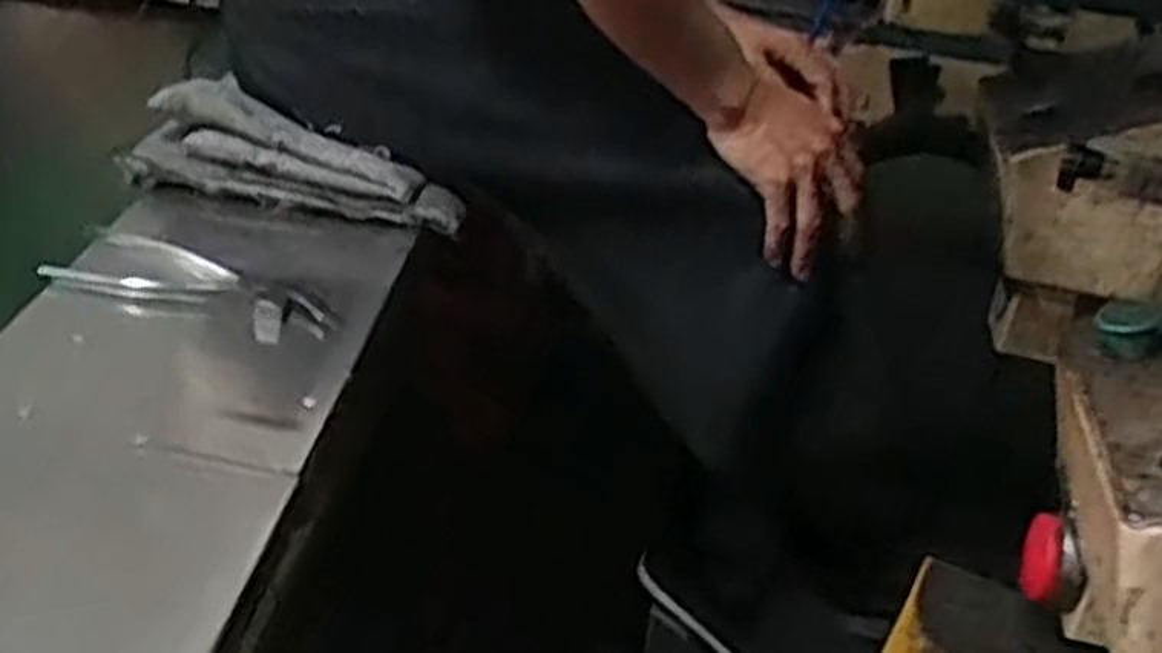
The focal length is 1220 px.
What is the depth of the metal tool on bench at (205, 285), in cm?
85.3
